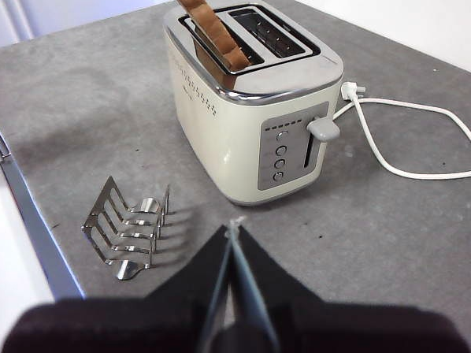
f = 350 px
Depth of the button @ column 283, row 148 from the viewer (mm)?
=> It's about 392 millimeters away.
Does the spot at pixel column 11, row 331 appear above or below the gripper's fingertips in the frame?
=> The spot at pixel column 11, row 331 appears below the gripper's fingertips in the frame.
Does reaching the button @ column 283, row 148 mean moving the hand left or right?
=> From what I can see, right.
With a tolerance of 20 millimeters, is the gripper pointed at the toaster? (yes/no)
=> No
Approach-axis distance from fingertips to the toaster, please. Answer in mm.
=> Still 232 millimeters.
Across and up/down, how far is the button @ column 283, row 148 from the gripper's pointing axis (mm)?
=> The gripper should go 51 millimeters right and 55 millimeters down.
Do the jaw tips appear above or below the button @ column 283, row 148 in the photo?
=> In the photo, the jaw tips are below the button @ column 283, row 148.
